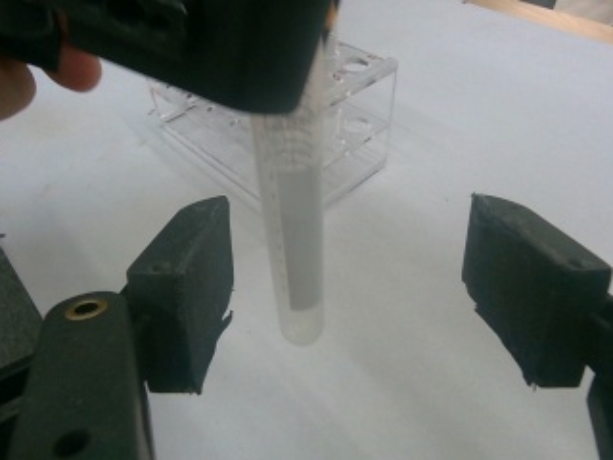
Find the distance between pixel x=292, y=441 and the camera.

16.7 centimetres

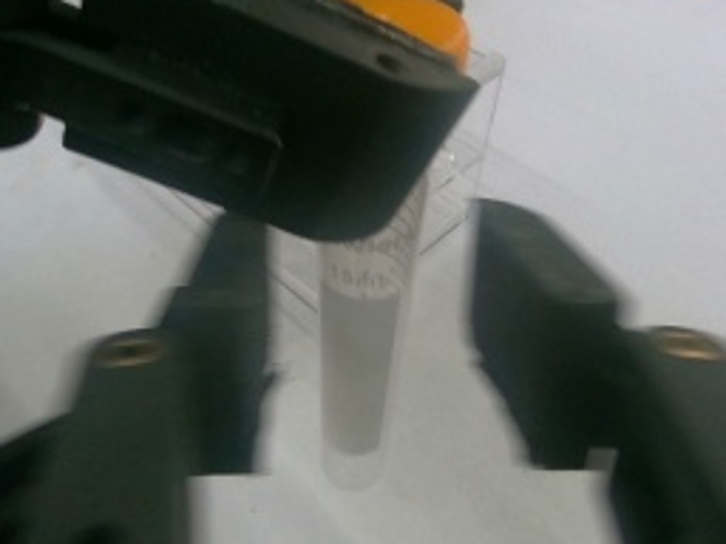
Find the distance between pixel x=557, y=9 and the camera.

37.7 centimetres

